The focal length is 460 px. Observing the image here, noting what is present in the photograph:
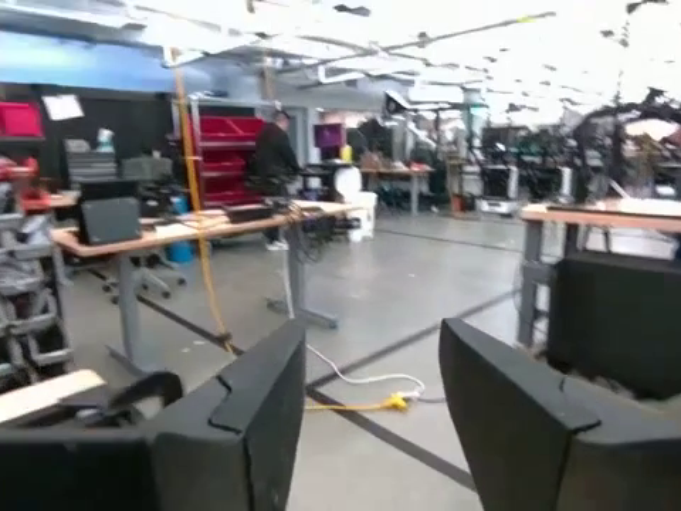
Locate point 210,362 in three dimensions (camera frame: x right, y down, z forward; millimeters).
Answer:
(-721, 594, 2492)

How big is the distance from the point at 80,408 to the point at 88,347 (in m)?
2.526

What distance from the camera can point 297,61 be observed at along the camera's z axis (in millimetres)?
5168

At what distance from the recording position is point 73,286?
3930 mm

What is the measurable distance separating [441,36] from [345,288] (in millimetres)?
3333

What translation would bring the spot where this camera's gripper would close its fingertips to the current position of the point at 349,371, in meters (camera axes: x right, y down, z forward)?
(0.040, 0.589, 2.280)

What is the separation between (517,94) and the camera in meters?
5.549

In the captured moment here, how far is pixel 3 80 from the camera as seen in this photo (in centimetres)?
389.2

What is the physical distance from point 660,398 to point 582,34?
4556 mm

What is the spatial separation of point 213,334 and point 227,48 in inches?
129.64

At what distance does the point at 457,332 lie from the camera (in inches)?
3.63

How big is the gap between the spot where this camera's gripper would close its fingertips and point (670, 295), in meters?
2.022

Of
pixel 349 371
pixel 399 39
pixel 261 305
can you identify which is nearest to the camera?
pixel 349 371

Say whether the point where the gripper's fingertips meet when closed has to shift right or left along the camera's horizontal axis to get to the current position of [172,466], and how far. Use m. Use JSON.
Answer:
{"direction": "left", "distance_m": 0.022}

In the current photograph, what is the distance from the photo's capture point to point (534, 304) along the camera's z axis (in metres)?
2.357

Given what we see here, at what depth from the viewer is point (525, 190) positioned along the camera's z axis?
5795 mm

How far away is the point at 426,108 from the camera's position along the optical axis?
18.410ft

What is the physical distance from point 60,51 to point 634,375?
5028 millimetres

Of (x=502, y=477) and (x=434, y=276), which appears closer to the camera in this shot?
(x=502, y=477)

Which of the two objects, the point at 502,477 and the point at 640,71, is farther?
the point at 640,71

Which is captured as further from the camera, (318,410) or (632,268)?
(318,410)

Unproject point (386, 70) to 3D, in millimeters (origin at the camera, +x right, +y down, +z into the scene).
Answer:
(545, -2199, 5396)

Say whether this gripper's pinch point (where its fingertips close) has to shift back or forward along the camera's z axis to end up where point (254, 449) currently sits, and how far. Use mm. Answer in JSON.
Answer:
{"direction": "back", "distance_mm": 47}

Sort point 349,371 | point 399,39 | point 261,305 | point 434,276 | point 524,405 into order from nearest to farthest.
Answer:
1. point 524,405
2. point 349,371
3. point 261,305
4. point 434,276
5. point 399,39

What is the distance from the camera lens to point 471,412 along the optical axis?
85mm

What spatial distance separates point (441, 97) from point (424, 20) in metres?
0.948

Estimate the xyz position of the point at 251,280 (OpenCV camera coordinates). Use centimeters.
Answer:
(-77.4, 21.6, 393.7)
